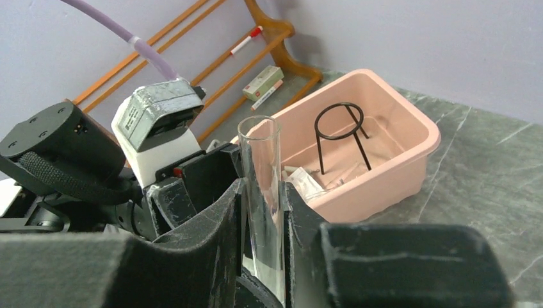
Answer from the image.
point <380, 206> distance to camera: 45 centimeters.
point <295, 95> or point <408, 32> in front: Point <408, 32>.
point <267, 113> z-depth: 76 centimeters.
